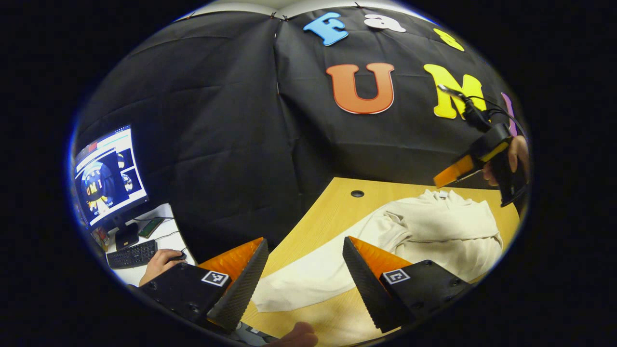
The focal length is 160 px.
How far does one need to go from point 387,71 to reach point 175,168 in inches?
43.34

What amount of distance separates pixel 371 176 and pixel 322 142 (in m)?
0.301

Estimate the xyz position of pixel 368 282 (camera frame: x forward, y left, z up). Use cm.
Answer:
(7.0, -3.8, -7.4)

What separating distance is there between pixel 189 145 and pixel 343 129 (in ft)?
2.387

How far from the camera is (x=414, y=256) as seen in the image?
0.754ft

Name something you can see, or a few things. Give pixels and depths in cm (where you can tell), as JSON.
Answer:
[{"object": "sleeve", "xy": [308, 281]}, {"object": "desk", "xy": [333, 206], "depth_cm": 50.7}]

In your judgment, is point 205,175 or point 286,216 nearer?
point 205,175

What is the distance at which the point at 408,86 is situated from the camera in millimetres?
424

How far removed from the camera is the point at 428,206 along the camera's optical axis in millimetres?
382

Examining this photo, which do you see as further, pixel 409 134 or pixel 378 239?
pixel 409 134

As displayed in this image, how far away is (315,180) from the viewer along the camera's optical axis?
2.791ft

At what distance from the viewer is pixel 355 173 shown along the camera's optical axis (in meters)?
0.717

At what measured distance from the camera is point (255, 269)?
95 mm

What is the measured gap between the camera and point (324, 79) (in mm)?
582

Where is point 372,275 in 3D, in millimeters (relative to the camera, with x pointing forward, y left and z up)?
(71, -40, -68)

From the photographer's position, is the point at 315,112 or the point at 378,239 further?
the point at 315,112

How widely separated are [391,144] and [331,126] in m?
0.283

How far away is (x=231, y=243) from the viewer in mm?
782
